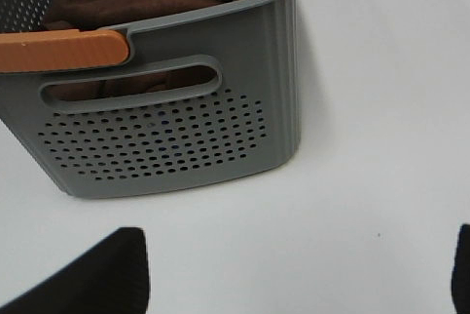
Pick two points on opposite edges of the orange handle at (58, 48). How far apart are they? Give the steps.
True size ~ 2.4 cm
Opposite edges: (58, 31), (60, 69)
Size in the image = sqrt((60 - 58)**2 + (69 - 31)**2) = 38 px
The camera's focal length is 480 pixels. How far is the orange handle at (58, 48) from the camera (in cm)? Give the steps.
Depth = focal length * true size / size in the image = 480 * 2.4 / 38 = 30.3 cm
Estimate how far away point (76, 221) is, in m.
0.432
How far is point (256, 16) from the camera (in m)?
0.309
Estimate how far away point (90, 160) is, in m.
0.390
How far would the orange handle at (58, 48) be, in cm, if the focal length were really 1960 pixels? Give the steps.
Depth = focal length * true size / size in the image = 1960 * 2.4 / 38 = 123.8 cm
